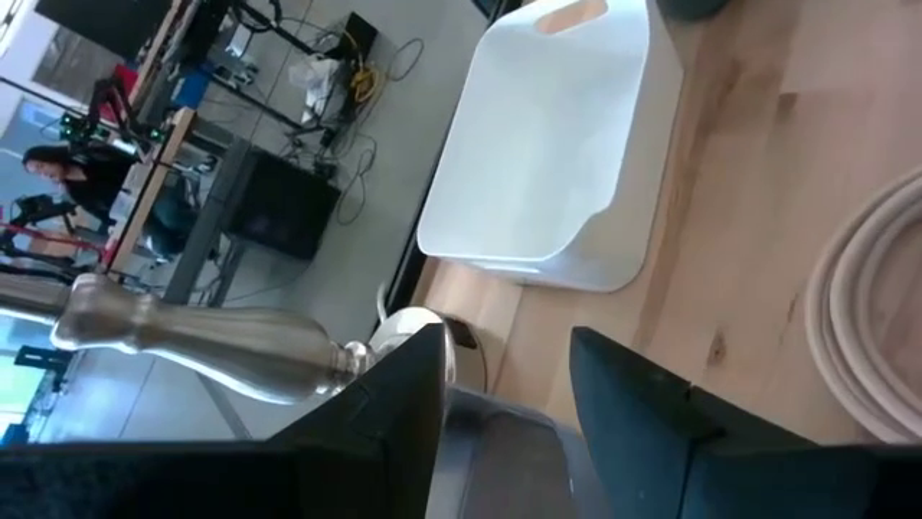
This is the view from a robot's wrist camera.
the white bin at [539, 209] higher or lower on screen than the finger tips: higher
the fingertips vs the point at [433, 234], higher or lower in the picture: lower
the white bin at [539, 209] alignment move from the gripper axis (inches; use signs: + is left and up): -1.9, -1.2
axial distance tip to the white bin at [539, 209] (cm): 26.6
